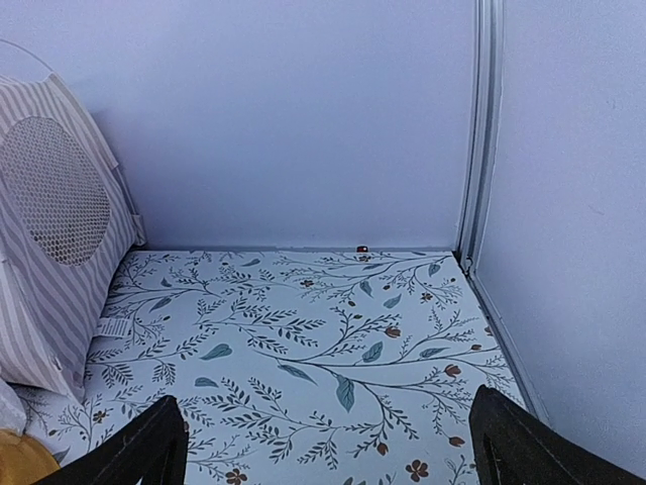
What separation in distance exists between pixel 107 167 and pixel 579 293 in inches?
23.49

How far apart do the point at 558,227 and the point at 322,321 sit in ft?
0.835

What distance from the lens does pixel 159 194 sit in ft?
1.611

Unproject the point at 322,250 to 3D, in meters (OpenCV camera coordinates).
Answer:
(-0.003, 0.014, 0.510)

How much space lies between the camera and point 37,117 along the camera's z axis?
0.289 meters

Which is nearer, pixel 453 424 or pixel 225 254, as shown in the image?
pixel 453 424

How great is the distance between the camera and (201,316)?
14.09 inches

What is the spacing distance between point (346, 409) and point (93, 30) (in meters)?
0.597

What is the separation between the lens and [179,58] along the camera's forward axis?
39.9 cm

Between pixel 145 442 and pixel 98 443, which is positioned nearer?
pixel 145 442

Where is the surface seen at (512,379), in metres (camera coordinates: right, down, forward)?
(0.169, 0.125, 0.262)

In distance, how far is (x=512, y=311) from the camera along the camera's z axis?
361mm

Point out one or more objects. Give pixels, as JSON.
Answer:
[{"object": "yellow plastic tray", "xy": [14, 464]}]

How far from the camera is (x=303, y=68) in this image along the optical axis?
15.95 inches

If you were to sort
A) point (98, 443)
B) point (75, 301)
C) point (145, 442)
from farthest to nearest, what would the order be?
point (75, 301) > point (98, 443) > point (145, 442)

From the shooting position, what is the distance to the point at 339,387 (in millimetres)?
273

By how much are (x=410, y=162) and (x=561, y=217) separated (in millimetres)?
230

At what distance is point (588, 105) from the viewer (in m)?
0.213
